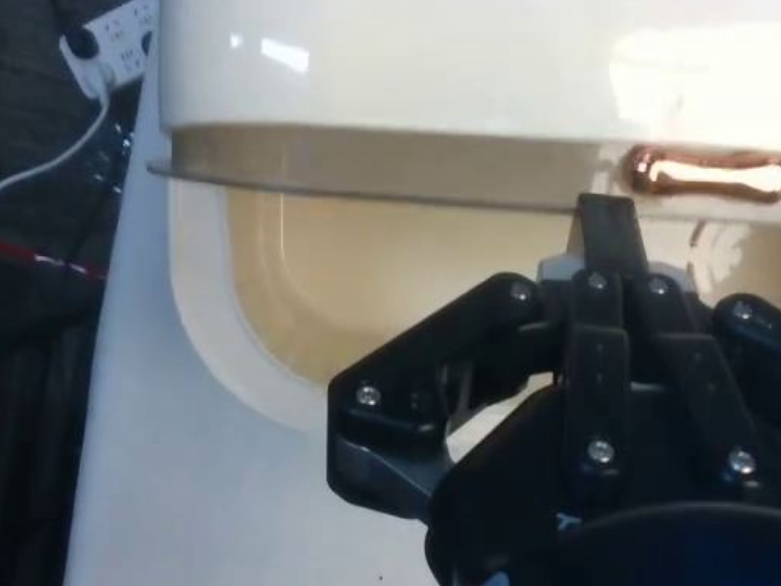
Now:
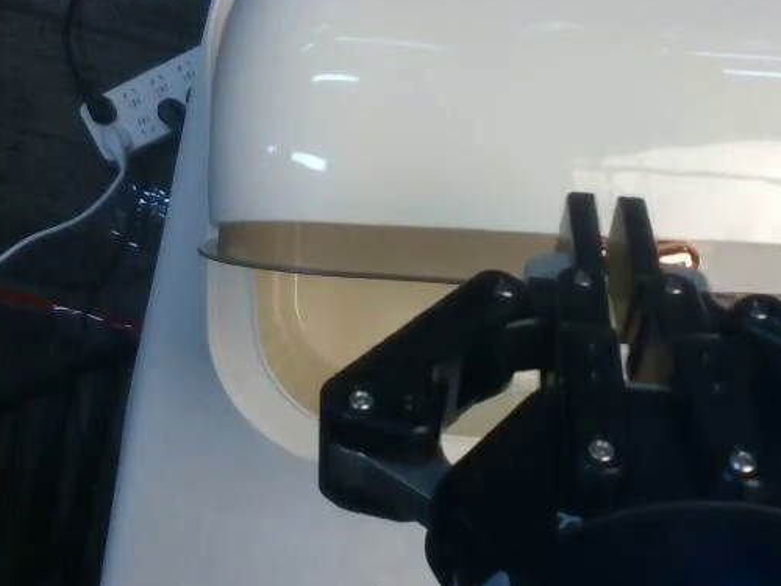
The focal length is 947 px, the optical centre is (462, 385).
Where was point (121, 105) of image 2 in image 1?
[102, 38]
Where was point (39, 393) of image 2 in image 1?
[15, 347]
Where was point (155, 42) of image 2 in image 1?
out of view
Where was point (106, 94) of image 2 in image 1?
[87, 26]
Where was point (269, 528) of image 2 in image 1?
[253, 502]
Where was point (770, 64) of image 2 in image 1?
out of view
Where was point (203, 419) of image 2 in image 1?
[178, 379]
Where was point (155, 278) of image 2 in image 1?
[121, 217]
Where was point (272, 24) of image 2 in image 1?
out of view
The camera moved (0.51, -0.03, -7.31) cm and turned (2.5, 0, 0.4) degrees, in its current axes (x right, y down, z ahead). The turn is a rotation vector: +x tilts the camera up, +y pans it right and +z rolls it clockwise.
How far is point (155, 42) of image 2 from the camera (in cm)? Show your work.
Match in image 1: out of view, so can't triangulate
Depth ≈ 134.5 cm
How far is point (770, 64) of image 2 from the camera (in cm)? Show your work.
Match in image 1: out of view, so can't triangulate
Depth ≈ 34.4 cm
